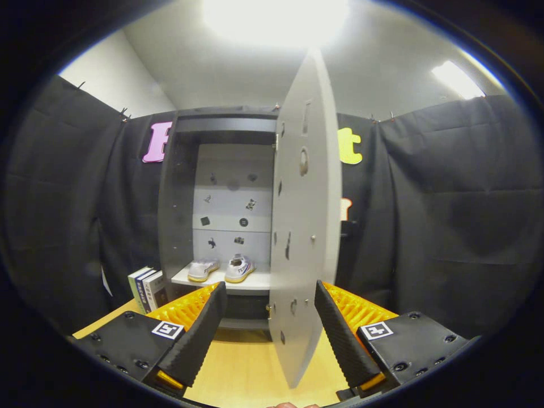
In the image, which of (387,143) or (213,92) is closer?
(387,143)

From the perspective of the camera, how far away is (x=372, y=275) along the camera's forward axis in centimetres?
80.0

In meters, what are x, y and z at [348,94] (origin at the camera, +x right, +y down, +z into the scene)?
(0.737, -1.244, 1.401)

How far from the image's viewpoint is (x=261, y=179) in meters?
0.820

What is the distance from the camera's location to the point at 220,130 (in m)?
0.563

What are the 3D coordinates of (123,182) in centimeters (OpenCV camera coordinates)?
(-85.0, -15.4, 80.4)

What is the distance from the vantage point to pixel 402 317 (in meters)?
0.063

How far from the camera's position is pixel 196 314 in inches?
3.53

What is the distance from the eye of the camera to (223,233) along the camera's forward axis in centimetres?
77.9

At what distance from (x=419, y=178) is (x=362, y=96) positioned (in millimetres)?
1328

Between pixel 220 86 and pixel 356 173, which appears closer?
pixel 356 173

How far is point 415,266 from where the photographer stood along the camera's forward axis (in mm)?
630

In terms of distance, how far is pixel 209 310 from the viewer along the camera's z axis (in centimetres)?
10.0

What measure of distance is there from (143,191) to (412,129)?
1456mm

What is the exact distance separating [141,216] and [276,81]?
6.065 feet

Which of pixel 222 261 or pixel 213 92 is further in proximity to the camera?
pixel 213 92

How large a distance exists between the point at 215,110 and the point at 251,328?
85.7 centimetres
